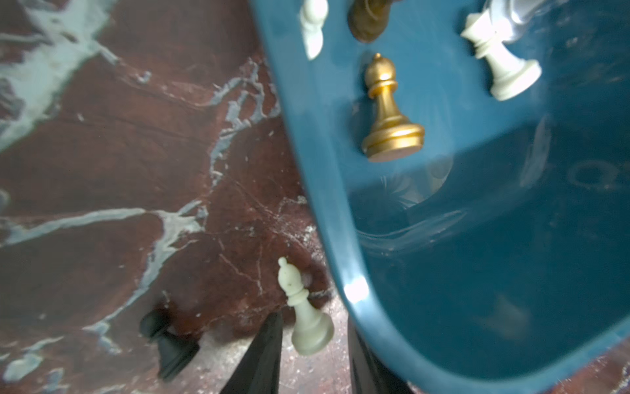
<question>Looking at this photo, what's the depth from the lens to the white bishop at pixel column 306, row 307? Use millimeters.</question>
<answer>Approximately 97mm.</answer>
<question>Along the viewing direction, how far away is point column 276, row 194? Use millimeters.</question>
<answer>The camera is 100mm from point column 276, row 194.</answer>
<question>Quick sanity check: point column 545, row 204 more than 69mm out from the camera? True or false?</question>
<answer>true</answer>
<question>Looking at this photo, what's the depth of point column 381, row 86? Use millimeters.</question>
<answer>94mm from the camera.</answer>
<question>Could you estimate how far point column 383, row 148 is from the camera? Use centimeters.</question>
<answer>Point column 383, row 148 sits about 9.0cm away.</answer>
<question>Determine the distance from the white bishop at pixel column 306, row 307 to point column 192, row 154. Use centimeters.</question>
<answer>Estimated: 7.8cm.</answer>
